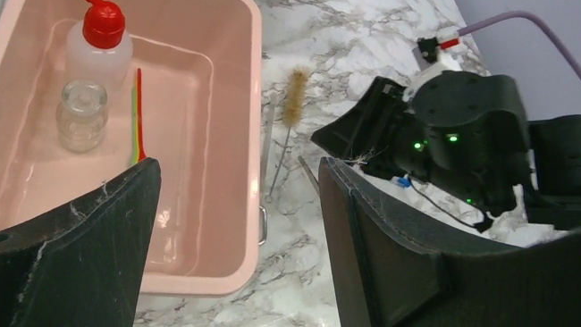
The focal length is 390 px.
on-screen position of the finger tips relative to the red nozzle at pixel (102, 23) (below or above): below
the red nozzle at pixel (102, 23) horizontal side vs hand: left
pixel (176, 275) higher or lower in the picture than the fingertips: lower
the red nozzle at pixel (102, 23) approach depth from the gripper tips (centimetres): 18.5
